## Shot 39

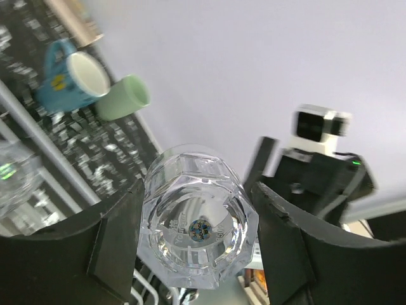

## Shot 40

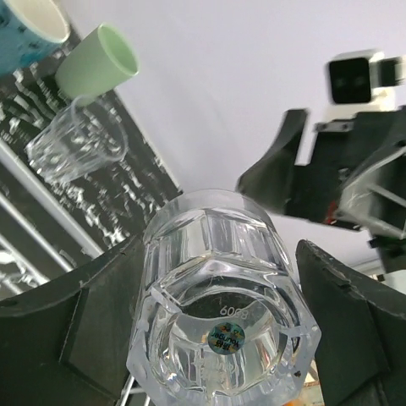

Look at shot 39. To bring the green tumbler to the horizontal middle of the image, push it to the right.
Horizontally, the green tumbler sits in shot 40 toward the left.
